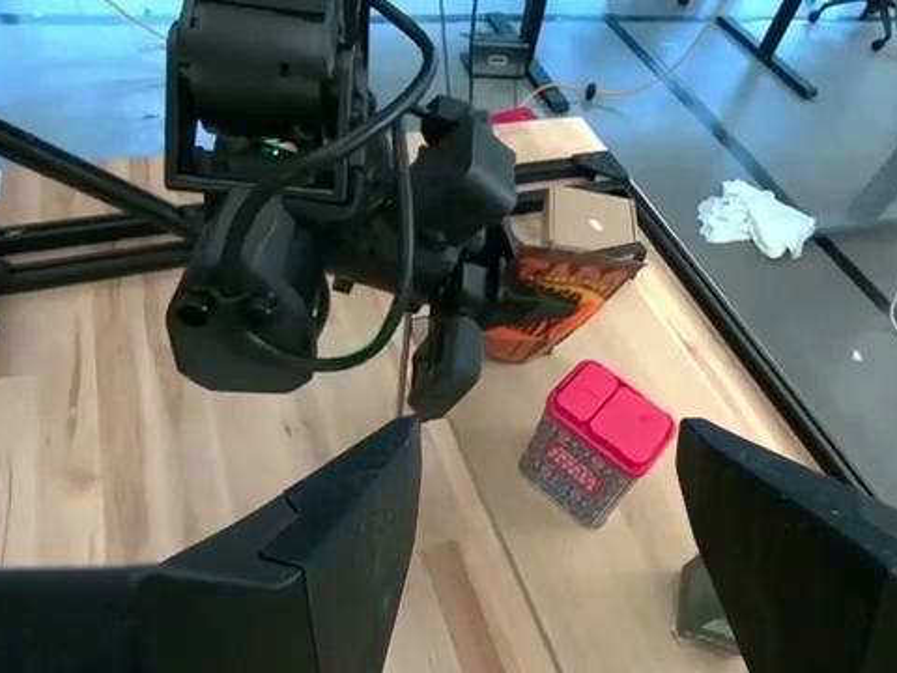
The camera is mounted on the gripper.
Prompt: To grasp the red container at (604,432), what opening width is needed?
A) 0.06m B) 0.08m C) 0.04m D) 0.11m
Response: A)

